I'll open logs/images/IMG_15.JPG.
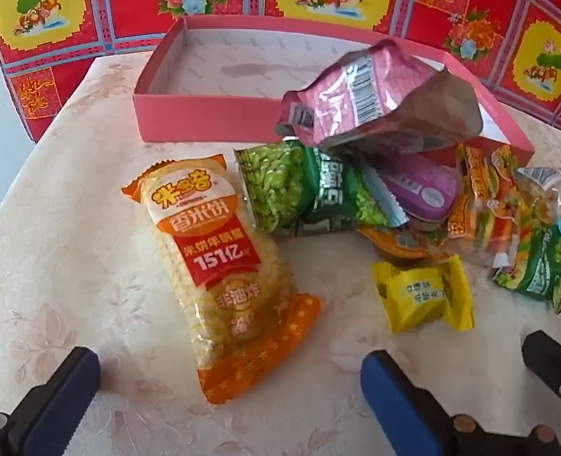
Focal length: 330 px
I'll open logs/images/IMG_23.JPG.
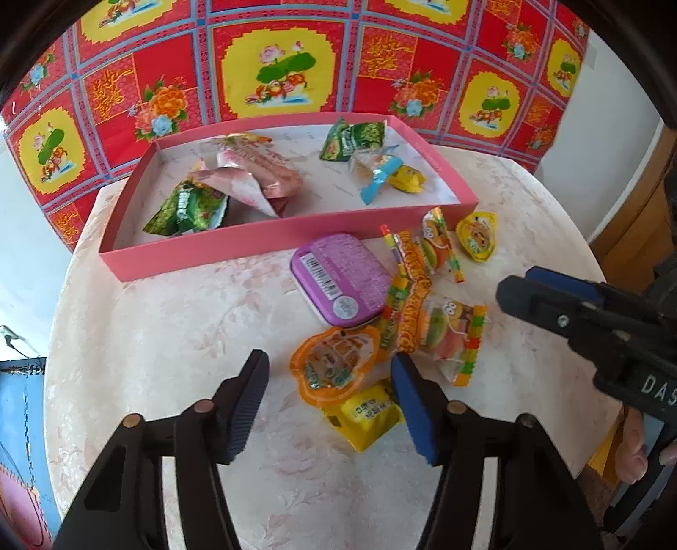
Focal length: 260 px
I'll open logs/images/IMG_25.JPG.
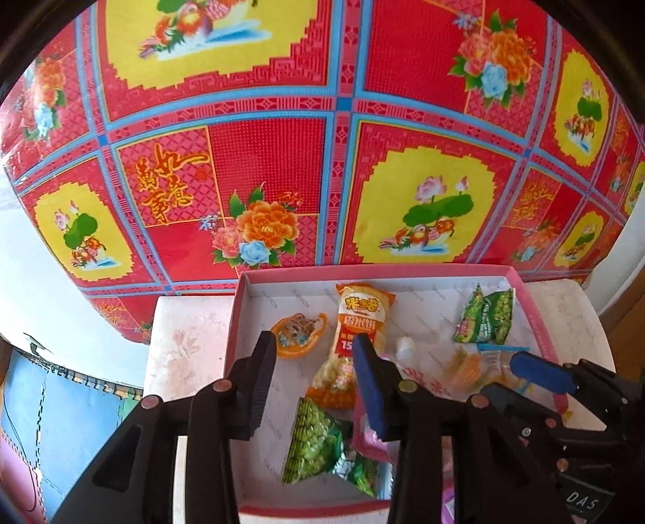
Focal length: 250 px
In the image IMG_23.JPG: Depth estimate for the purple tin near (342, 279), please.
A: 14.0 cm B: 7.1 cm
A
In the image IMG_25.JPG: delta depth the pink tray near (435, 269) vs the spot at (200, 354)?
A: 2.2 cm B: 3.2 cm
B
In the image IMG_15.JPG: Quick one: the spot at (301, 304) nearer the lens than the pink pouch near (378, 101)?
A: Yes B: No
B
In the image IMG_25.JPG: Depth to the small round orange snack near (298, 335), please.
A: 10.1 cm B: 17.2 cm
B
